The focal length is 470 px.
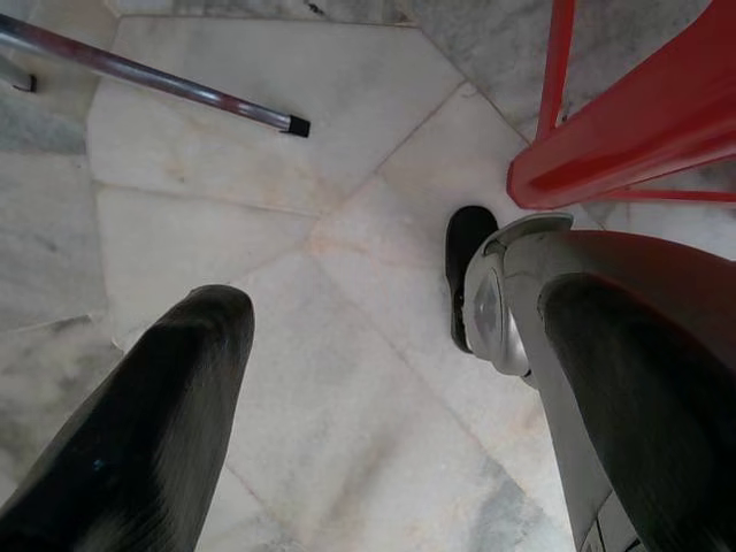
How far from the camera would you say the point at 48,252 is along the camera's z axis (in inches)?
25.96

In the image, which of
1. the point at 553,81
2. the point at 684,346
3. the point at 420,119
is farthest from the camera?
the point at 420,119

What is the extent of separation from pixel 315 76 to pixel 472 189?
0.252m

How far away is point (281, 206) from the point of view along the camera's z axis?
0.633 meters

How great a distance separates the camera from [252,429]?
26.31 inches

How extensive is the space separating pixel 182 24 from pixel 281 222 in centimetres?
29.2

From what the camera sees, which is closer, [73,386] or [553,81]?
[553,81]

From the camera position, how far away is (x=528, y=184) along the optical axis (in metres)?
0.538

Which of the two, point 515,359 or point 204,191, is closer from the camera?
point 515,359

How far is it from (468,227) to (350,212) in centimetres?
15.7

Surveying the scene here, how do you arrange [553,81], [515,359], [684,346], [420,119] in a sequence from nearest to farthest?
[684,346]
[515,359]
[553,81]
[420,119]

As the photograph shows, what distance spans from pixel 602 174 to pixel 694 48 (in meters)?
0.132

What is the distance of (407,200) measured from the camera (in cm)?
62.2

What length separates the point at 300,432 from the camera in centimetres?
66.4

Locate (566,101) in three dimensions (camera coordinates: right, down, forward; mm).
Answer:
(243, -221, 590)

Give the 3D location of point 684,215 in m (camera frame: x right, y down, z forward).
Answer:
(0.398, -0.078, 0.597)

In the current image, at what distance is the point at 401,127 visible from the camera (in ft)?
2.005

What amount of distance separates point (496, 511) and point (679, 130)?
0.560m

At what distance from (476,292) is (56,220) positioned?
59.9cm

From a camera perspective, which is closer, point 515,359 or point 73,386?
point 515,359

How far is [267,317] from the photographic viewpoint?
65.3 cm

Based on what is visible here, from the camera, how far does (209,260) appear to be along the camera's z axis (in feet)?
2.113

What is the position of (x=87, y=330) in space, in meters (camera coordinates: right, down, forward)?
(-0.409, 0.077, 0.669)
